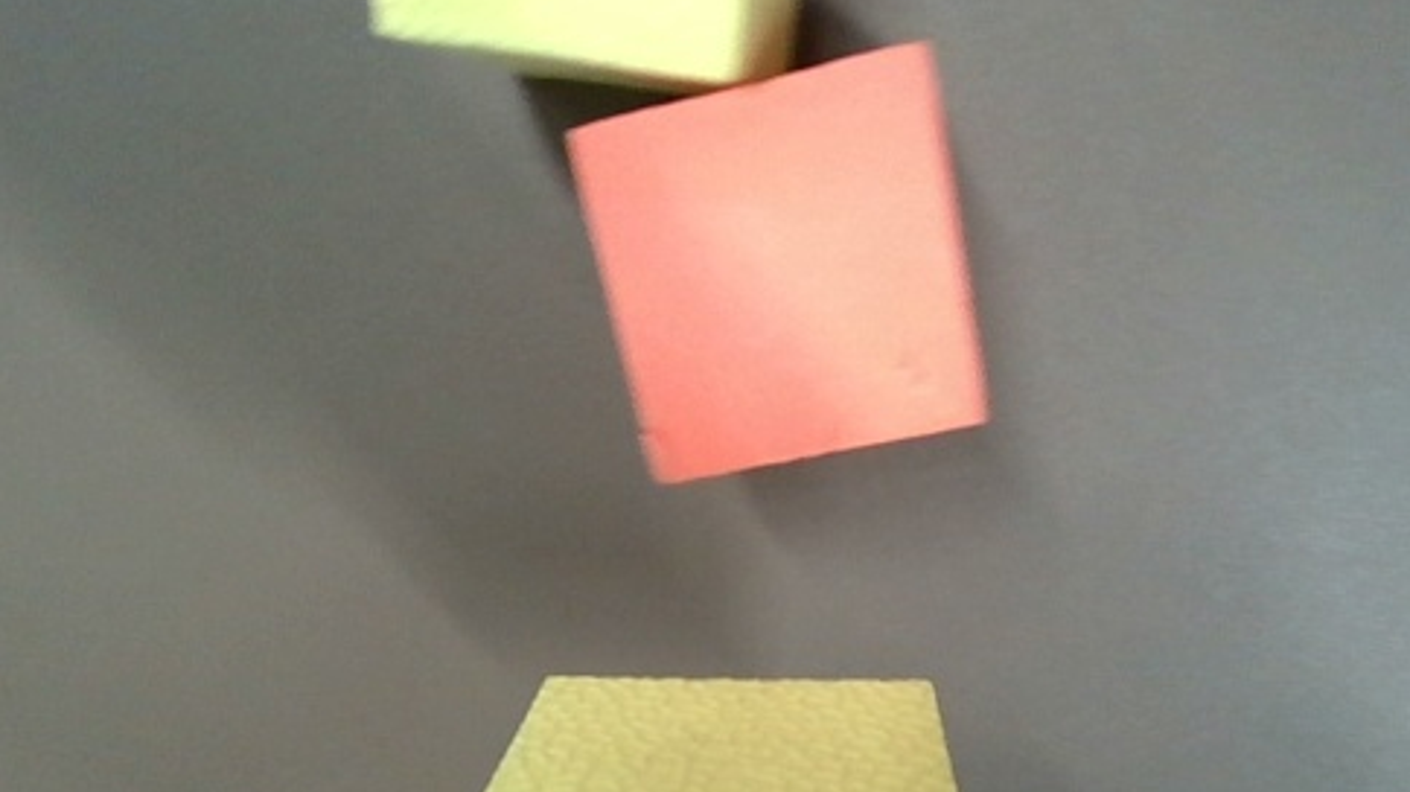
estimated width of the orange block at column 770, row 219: 6.0 centimeters
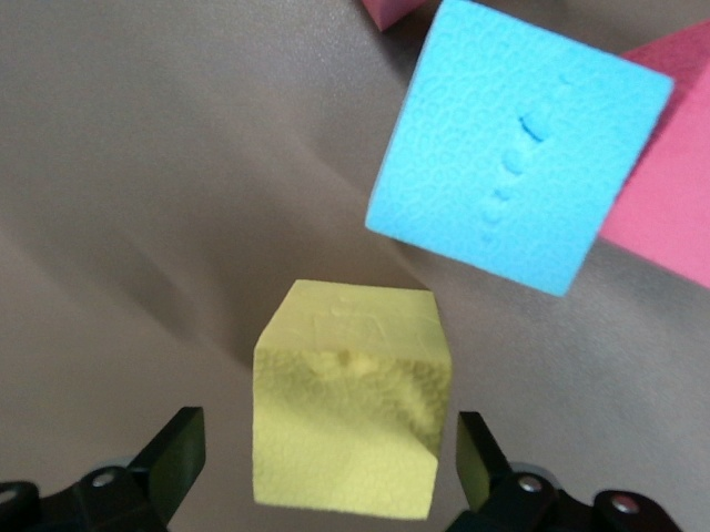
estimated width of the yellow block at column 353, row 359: 5.8 centimeters
